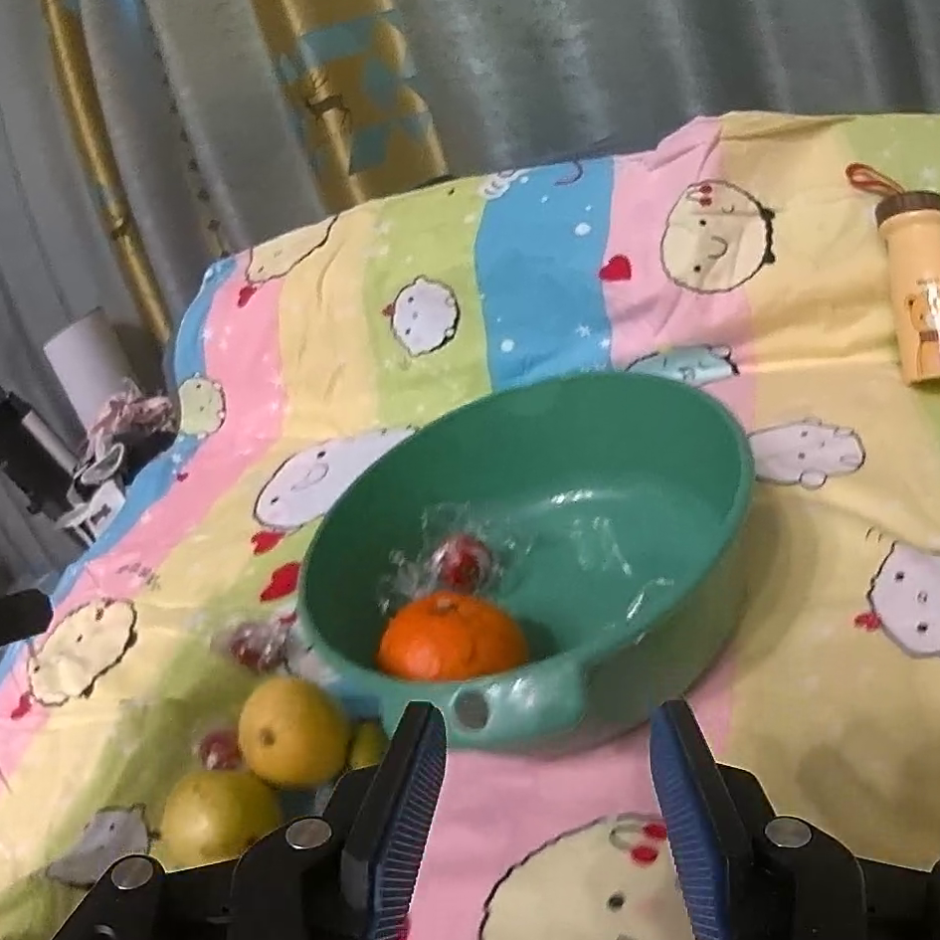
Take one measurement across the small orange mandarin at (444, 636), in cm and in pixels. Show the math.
Actual size ≈ 6.0 cm
Edge pixels: (381, 636), (523, 636)
Apparent size = 523 - 381 = 142 px
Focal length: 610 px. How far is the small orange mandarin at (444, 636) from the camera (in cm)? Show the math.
Distance from the camera = focal length * actual size / apparent size = 610 * 6.0 / 142 = 25.8 cm
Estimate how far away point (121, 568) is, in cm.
49.6
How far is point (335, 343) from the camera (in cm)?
58.2
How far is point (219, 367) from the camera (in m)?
0.63
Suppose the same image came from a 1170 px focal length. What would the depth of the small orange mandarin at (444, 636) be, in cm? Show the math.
Distance from the camera = focal length * actual size / apparent size = 1170 * 6.0 / 142 = 49.4 cm
